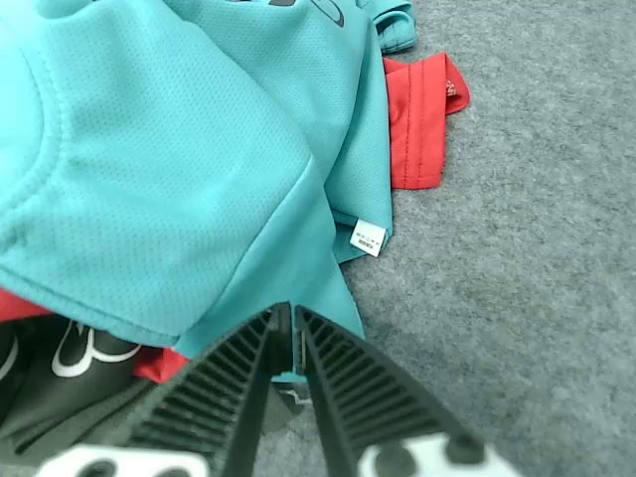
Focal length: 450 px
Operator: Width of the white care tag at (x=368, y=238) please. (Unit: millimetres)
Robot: It measures about 14 millimetres.
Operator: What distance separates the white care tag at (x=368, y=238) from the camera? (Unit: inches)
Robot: Somewhere near 7.6 inches.
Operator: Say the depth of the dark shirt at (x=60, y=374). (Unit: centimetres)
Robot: 13.9 centimetres or so.
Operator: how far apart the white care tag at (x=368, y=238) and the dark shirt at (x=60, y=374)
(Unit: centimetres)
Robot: Approximately 12.2 centimetres.
